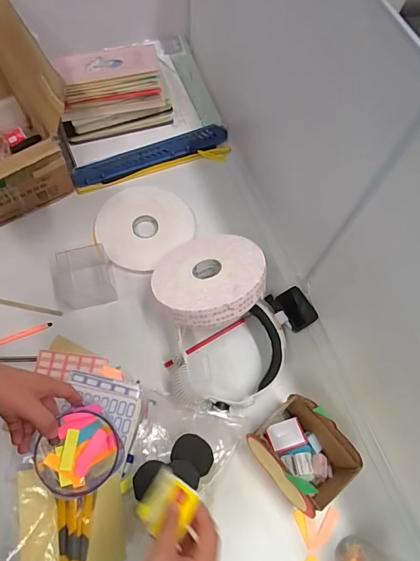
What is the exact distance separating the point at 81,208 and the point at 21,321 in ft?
0.794

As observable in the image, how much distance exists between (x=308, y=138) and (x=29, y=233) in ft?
1.874

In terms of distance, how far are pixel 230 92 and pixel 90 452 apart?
70.0 cm

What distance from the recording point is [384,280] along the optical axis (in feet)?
1.975

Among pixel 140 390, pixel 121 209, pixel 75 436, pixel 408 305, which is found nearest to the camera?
pixel 75 436

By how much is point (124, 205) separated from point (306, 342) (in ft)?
1.380

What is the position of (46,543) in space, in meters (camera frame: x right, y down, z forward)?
(-0.224, 0.359, 0.557)

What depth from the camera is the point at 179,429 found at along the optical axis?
1.979 feet

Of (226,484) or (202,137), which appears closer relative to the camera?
(226,484)

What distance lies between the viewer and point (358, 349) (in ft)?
2.125

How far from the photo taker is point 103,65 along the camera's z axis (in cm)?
70.9

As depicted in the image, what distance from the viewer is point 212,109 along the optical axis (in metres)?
0.846

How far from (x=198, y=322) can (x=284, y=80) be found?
1.645ft

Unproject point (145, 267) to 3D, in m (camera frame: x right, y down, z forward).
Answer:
(-0.115, -0.023, 0.724)

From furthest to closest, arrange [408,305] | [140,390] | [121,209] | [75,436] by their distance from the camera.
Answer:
[121,209]
[140,390]
[408,305]
[75,436]

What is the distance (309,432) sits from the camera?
0.618 m

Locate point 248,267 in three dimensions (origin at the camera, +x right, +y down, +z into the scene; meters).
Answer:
(0.059, -0.020, 0.623)

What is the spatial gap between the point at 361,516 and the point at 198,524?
0.311 meters

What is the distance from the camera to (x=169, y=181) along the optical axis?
834 mm

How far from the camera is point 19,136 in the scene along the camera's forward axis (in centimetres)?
75.3

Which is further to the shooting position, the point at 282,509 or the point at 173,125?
the point at 173,125

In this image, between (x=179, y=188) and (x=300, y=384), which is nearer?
(x=300, y=384)

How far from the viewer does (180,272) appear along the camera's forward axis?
65.9 centimetres
